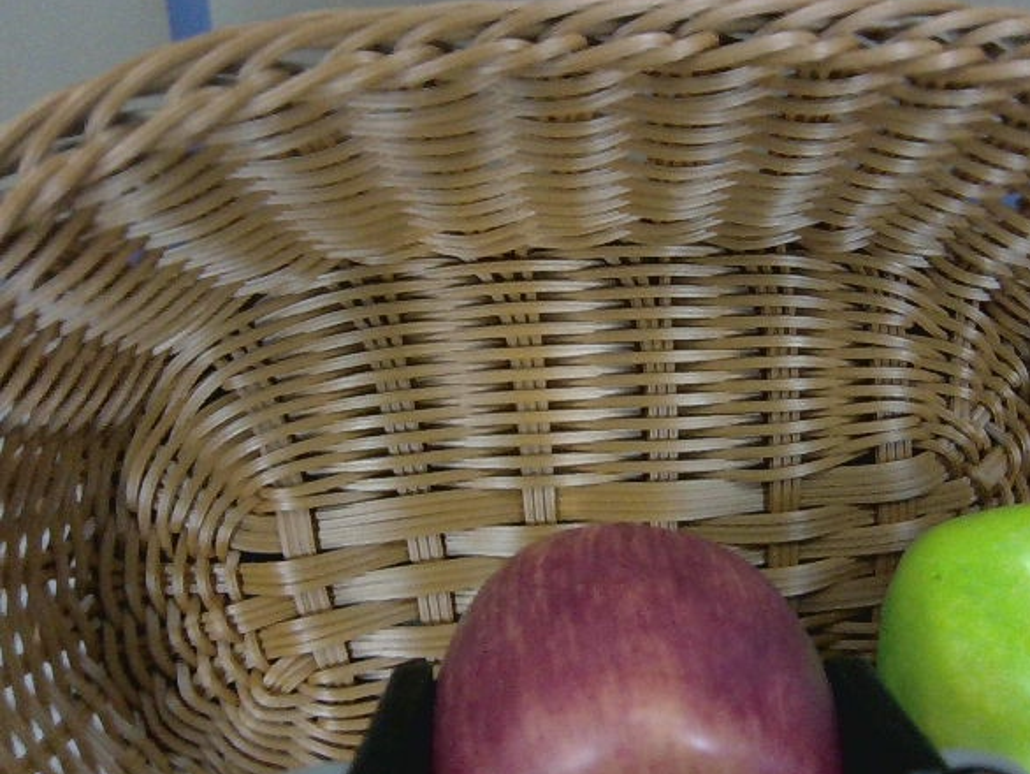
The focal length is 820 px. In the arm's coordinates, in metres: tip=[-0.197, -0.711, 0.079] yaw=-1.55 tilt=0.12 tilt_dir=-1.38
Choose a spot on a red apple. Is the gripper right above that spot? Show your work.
Red apple: pixel (630, 678)
Where the gripper would land: (626, 695)
Offset right in the picture: about -0.005 m
Offset up in the picture: about 0.017 m
Picture right, in the arm's axes = (cos(yaw), sin(yaw)) = (cos(-1.55), sin(-1.55)) = (0.021, -1.000)
Picture up, in the arm's axes = (-sin(yaw), cos(yaw)) = (1.000, 0.021)
Move = offset right * picture right + offset up * picture up = -0.005 * (0.021, -1.000) + 0.017 * (1.000, 0.021) = (0.017, 0.005) m
Target = tip + move = (-0.197, -0.711) + (0.017, 0.005) = (-0.180, -0.706) m
Length of the move = sqrt(0.017^2 + 0.005^2) = 0.018 m
Lined up (within 0.02 m)? 0.018 < 0.02, so yes
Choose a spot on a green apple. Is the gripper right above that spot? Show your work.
Green apple: pixel (1002, 630)
Where the gripper would land: (626, 695)
Offset right in the picture: about 0.084 m
Offset up in the picture: about 0.004 m
Picture right, in the arm's axes = (cos(yaw), sin(yaw)) = (cos(-1.55), sin(-1.55)) = (0.021, -1.000)
Picture up, in the arm's axes = (-sin(yaw), cos(yaw)) = (1.000, 0.021)
Move = offset right * picture right + offset up * picture up = 0.084 * (0.021, -1.000) + 0.004 * (1.000, 0.021) = (0.006, -0.084) m
Target = tip + move = (-0.197, -0.711) + (0.006, -0.084) = (-0.191, -0.795) m
Length of the move = sqrt(0.006^2 + (-0.084)^2) = 0.084 m
Lined up (within 0.02 m)? 0.084 >= 0.02, so no
